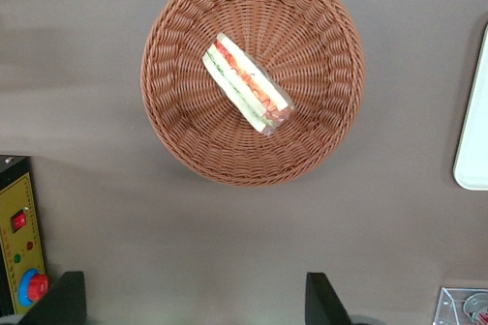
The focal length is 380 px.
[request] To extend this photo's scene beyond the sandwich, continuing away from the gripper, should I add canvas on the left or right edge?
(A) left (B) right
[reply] (B) right
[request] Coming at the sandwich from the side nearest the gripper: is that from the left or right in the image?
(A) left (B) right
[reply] (A) left
